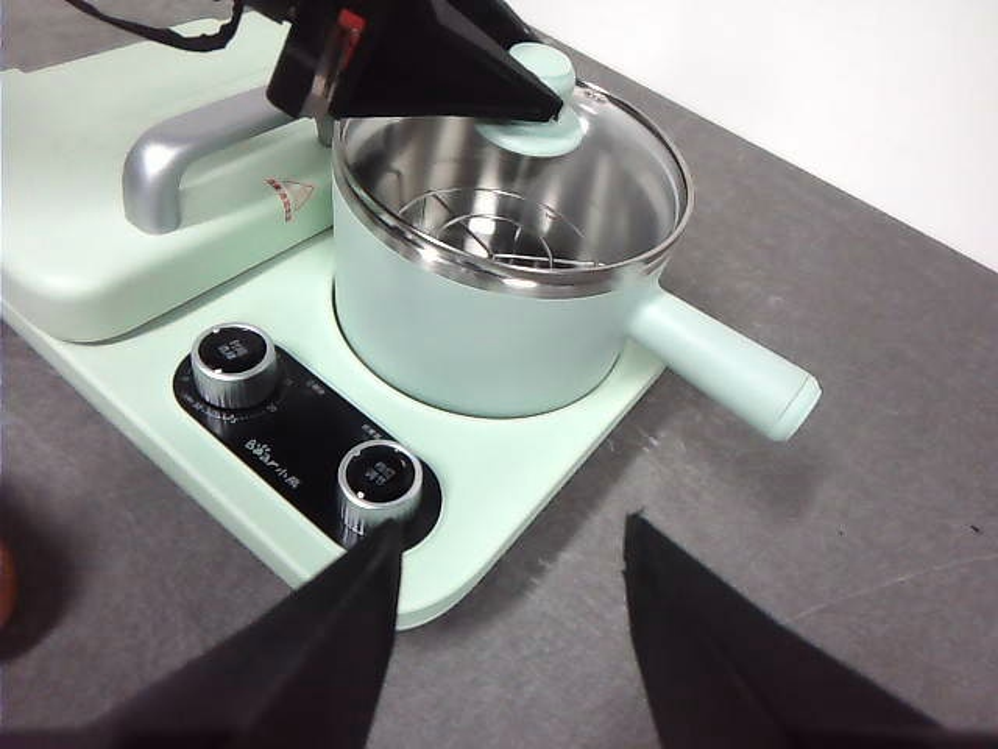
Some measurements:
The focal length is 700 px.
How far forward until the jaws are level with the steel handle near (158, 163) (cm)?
About 20.2 cm

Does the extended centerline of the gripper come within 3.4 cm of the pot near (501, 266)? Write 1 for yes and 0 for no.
1

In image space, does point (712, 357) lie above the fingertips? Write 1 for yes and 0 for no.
1

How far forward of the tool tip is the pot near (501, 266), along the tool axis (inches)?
About 5.9 in

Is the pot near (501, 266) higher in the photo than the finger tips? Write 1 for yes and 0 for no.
1

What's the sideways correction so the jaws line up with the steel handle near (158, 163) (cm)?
14.7 cm to the left

